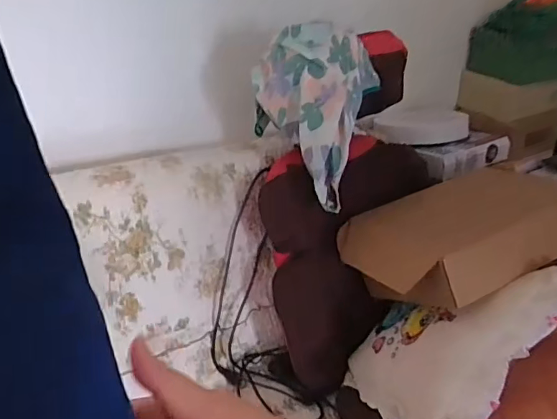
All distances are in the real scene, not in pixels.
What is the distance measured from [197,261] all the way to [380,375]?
39.9 centimetres

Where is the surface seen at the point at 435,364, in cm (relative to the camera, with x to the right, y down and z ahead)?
(25.4, 25.2, 80.3)

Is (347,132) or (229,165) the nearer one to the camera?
(347,132)

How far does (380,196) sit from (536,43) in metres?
0.71

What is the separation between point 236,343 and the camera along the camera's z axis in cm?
102.7

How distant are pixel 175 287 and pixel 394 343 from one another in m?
0.41

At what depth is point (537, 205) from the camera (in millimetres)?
985

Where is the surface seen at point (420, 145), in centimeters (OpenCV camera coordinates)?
(35.7, -16.0, 128.2)

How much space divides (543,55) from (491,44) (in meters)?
0.16

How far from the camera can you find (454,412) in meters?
0.75

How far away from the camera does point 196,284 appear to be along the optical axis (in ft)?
3.17

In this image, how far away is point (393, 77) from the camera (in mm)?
977

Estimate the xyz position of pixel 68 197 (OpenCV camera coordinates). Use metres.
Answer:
(-0.357, -0.020, 0.854)

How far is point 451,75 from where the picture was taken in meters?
1.63

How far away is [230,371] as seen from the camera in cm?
101.4

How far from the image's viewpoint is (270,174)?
1.01 meters

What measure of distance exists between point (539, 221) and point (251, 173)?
55.8 cm

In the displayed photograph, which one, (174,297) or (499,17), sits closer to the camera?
(174,297)

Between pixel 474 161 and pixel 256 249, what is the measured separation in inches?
23.71

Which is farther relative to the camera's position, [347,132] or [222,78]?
[222,78]

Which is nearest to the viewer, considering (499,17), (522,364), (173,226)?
(522,364)

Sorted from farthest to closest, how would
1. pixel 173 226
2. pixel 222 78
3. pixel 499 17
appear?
pixel 499 17 > pixel 222 78 > pixel 173 226

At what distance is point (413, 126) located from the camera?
4.637 ft
